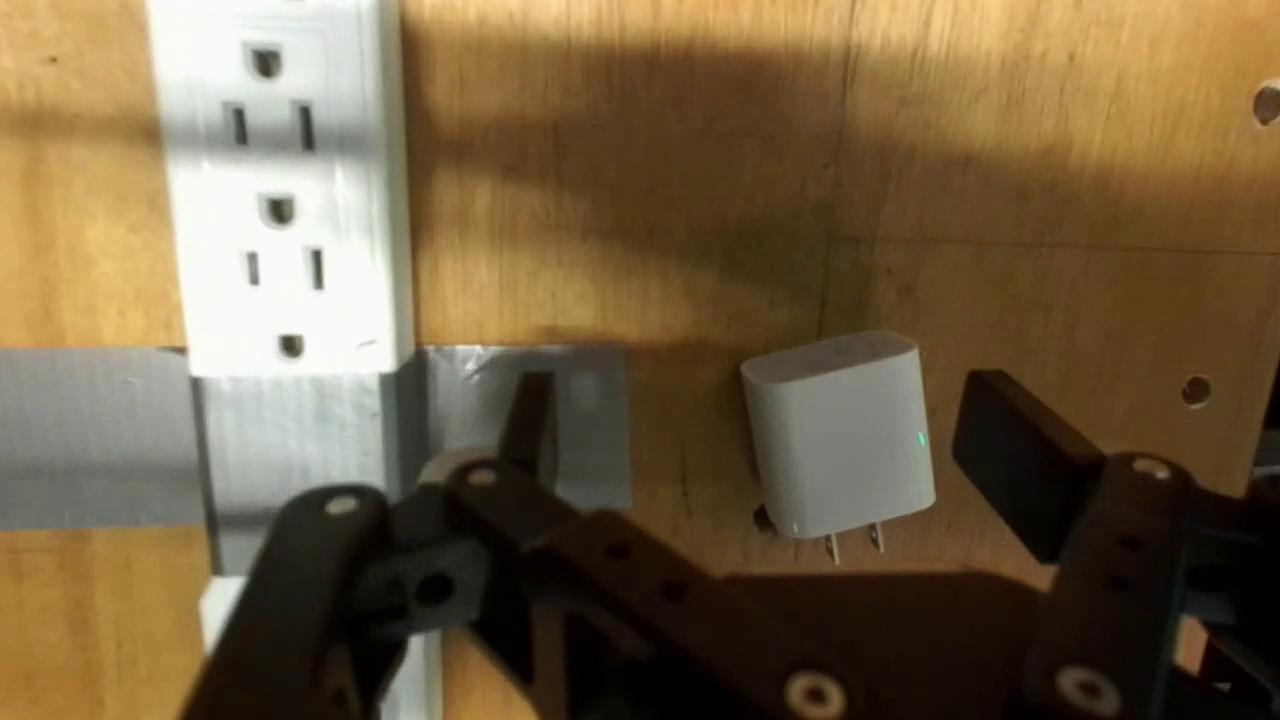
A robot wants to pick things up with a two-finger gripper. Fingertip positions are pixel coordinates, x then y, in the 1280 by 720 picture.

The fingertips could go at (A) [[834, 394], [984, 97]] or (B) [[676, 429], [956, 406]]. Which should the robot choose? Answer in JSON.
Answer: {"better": "B", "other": "finger_hits_object"}

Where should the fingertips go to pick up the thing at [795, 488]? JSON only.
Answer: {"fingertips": [[708, 450], [932, 398]]}

